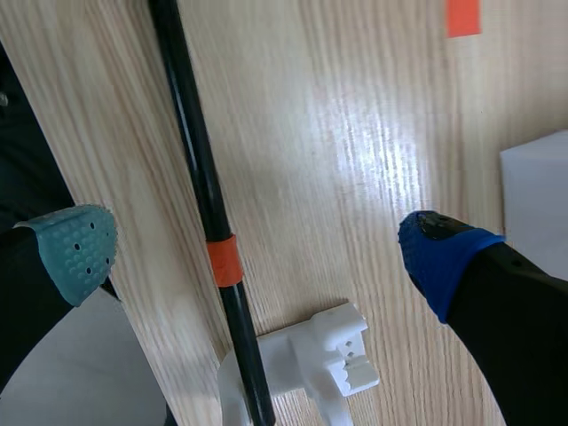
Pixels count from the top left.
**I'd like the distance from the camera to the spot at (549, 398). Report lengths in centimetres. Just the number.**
6.1

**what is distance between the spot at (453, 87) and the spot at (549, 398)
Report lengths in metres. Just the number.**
0.163

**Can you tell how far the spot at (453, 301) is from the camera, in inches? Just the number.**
3.5

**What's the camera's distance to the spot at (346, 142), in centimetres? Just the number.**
17.9

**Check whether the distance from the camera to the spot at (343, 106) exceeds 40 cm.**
no

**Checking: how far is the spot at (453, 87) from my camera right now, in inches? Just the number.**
7.2

